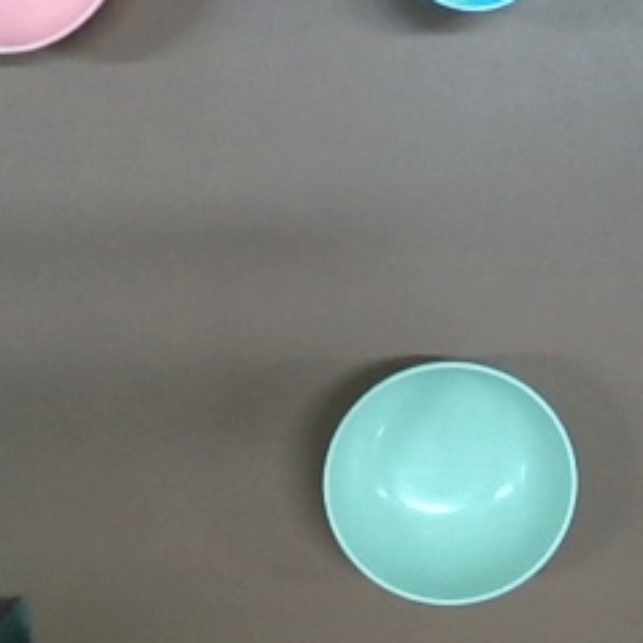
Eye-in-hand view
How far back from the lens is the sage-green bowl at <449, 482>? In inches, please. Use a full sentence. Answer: The sage-green bowl at <449, 482> is at a depth of 23.8 in.
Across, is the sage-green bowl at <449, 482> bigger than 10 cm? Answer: yep
